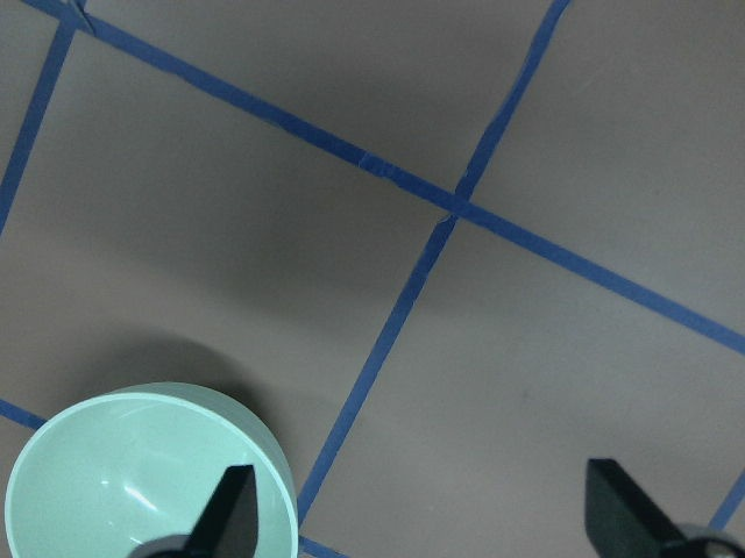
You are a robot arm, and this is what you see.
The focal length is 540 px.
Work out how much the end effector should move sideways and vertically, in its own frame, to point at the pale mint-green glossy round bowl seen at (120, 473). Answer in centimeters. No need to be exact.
left 17 cm, down 8 cm
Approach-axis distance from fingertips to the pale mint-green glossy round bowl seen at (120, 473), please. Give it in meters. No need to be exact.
0.15 m
